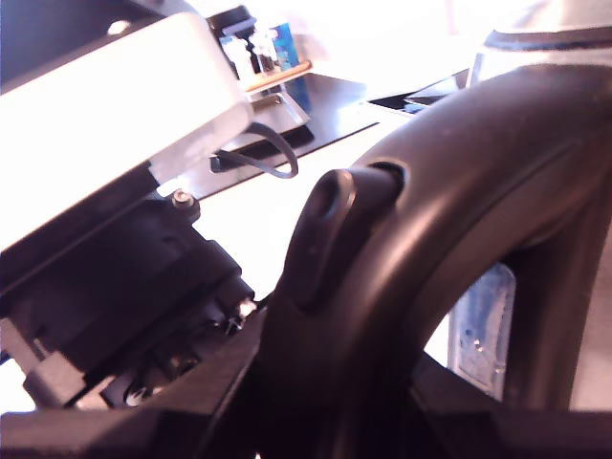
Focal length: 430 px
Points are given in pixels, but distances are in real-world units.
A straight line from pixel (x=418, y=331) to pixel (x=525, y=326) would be 4cm long.
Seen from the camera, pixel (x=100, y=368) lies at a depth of 13cm.
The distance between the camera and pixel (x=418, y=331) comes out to 8cm.
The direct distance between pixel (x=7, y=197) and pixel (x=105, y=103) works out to 3cm.
